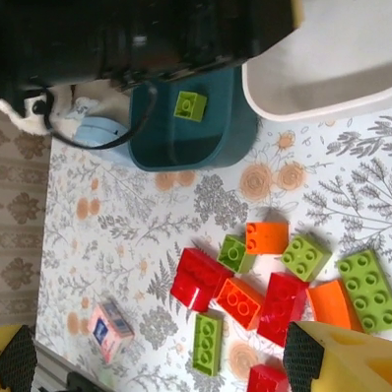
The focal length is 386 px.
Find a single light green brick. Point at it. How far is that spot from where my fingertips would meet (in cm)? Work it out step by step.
Where the fingertips would meet: pixel (160, 341), depth ≈ 9.3 cm
Single light green brick: pixel (191, 105), depth ≈ 47.3 cm
Forward = object depth − fingertip depth = 47.3 − 9.3 = 38.0 cm
Right of the fingertips ≈ 4.3 cm
Down from the fingertips ≈ -14.5 cm
Distance = √(forward² + right² + down²) = √(38.0² + 4.3² + (-14.5)²) = 40.9 cm
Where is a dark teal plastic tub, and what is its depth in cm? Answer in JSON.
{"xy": [232, 140], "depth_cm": 38.3}
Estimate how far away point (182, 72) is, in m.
0.254
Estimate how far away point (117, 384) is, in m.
0.567
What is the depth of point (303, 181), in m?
0.379
